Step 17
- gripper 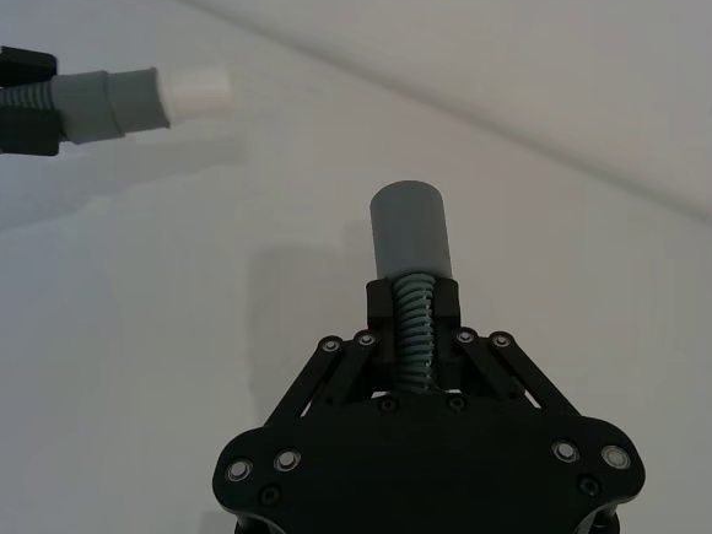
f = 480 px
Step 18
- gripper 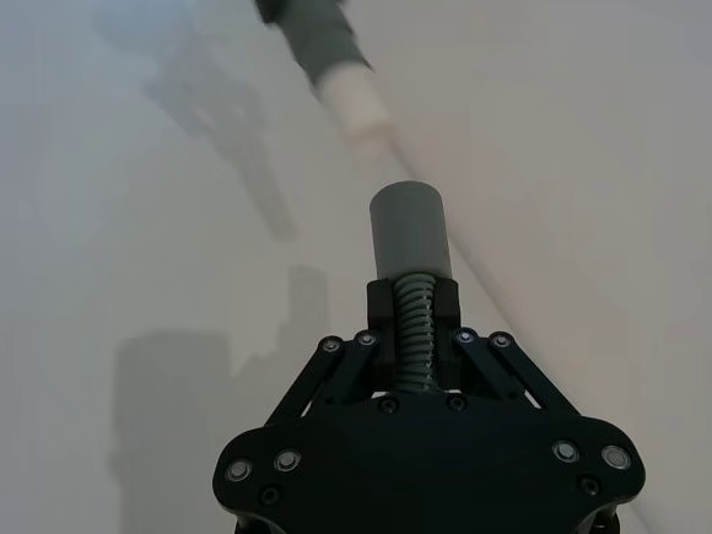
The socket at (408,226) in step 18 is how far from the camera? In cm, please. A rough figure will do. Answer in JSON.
{"value_cm": 17}
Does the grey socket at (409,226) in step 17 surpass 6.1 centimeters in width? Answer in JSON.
{"value": false}
